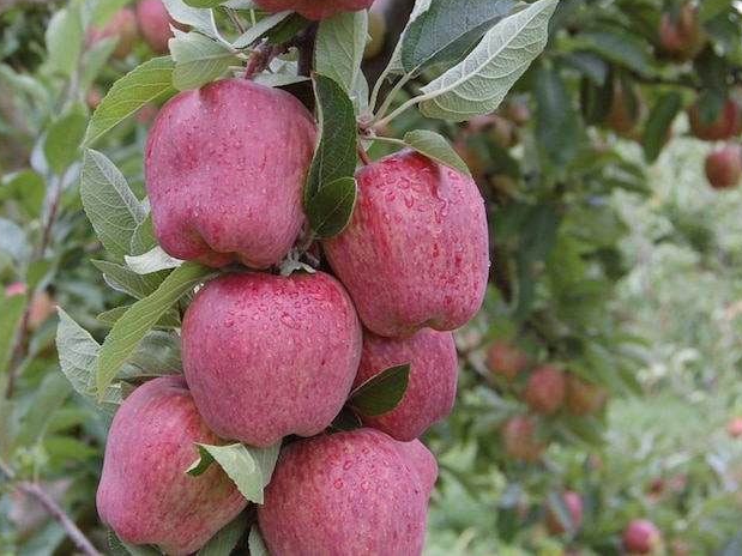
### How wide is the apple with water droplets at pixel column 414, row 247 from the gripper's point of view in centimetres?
~6.9 cm

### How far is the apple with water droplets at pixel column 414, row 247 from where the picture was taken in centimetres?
~58.8 cm

